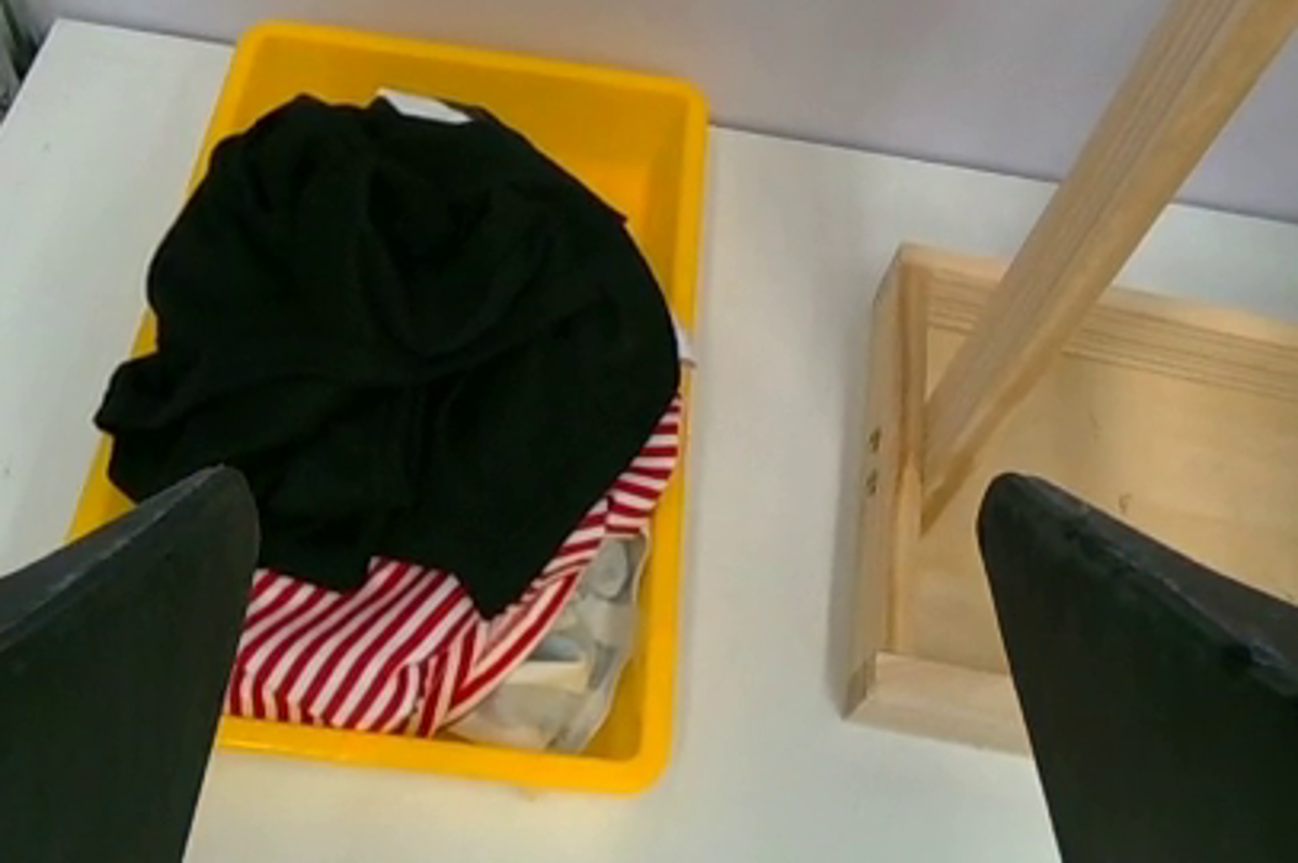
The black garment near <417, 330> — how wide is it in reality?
Roughly 0.195 m.
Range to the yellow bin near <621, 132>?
Roughly 0.689 m.
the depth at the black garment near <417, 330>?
Roughly 0.430 m.
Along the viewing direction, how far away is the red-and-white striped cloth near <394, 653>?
Roughly 0.454 m.
